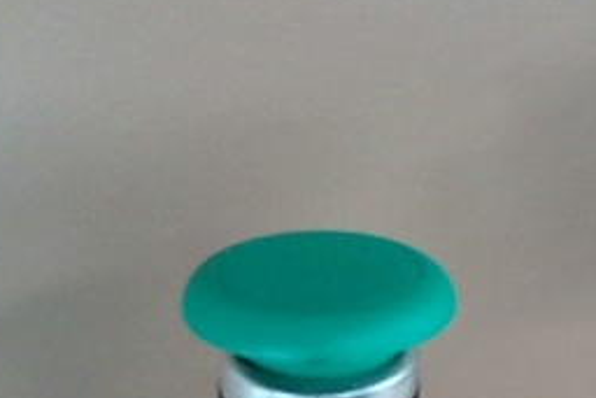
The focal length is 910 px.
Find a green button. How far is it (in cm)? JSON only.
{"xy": [315, 306], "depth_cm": 12.6}
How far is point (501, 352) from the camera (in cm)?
28.9
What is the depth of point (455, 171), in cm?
27.2
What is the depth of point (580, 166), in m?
0.275
